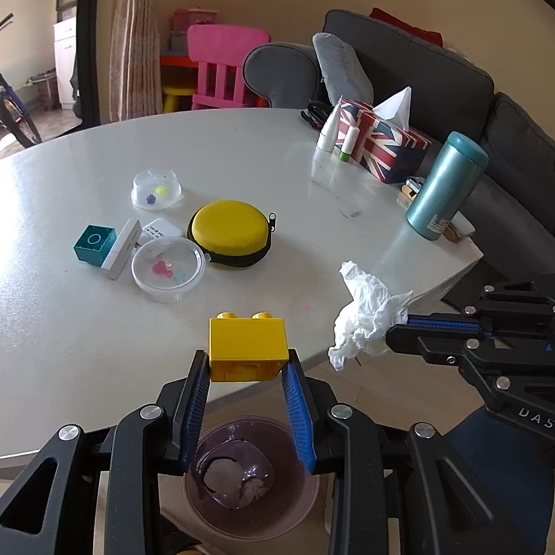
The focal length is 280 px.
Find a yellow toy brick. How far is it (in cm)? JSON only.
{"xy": [246, 347], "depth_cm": 11.0}
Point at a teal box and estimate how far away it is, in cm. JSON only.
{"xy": [94, 243], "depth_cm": 22.6}
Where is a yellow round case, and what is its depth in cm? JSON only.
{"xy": [229, 232], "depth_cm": 24.4}
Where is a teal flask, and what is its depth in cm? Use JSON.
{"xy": [446, 187], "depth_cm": 27.7}
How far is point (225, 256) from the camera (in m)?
0.237
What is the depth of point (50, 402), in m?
0.160
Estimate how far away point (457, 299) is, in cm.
86.7
